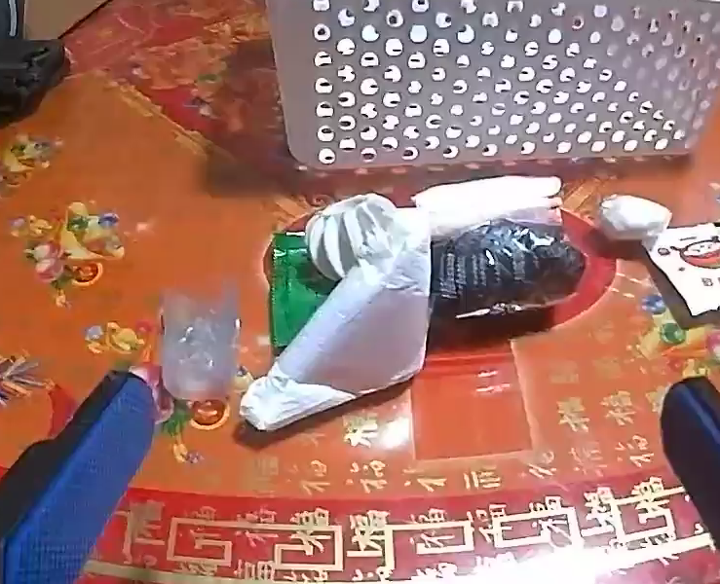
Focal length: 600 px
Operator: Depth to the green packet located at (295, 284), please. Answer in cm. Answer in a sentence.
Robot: The depth of the green packet located at (295, 284) is 27.3 centimeters.
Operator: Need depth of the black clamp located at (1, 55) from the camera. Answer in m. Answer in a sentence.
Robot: The camera sees the black clamp located at (1, 55) at a depth of 0.382 meters.
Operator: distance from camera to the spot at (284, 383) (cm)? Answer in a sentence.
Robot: The z-distance from the camera to the spot at (284, 383) is 21.8 centimeters.
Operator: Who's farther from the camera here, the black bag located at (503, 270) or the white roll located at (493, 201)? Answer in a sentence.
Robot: Out of the black bag located at (503, 270) and the white roll located at (493, 201), the one further from the camera is the white roll.
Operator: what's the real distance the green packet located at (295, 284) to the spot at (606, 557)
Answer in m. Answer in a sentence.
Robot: The straight-line distance between the green packet located at (295, 284) and the spot at (606, 557) is 0.176 meters.
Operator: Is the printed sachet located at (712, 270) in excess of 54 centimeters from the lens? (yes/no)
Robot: No.
